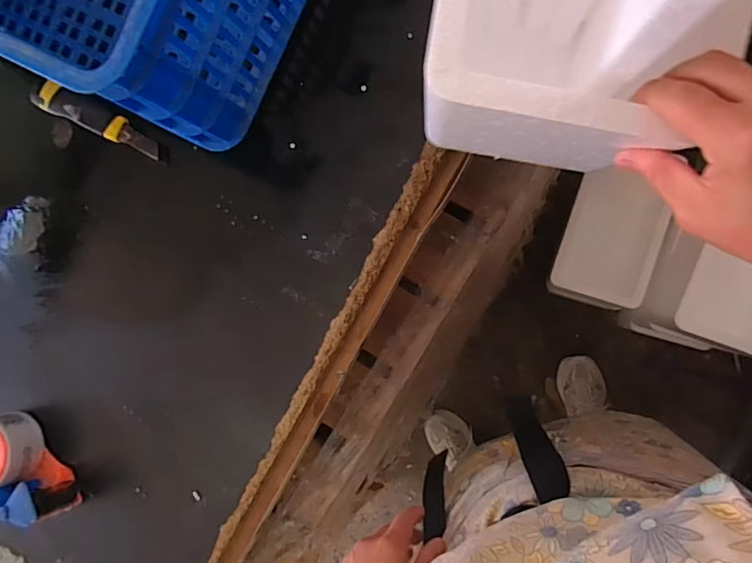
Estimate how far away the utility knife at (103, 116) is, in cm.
57.7
